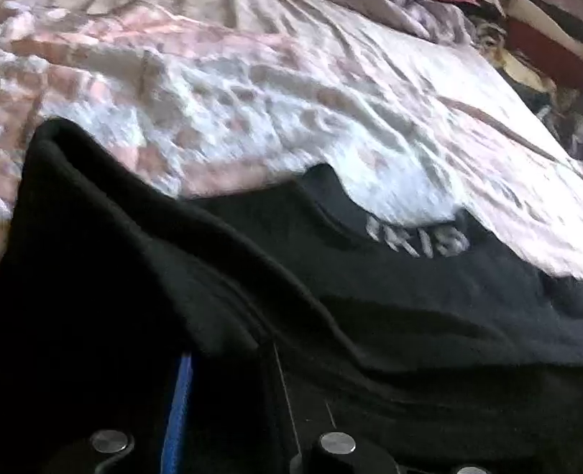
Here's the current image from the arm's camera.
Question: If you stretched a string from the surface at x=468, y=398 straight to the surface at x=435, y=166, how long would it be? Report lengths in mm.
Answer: about 249 millimeters

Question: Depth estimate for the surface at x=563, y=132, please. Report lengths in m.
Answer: about 1.343 meters

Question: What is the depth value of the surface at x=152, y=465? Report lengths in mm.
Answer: about 64 millimeters

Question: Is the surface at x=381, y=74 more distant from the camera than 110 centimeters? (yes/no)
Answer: no

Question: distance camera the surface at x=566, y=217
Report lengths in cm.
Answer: about 47.2 centimeters

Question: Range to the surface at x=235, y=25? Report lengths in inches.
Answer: about 18.7 inches

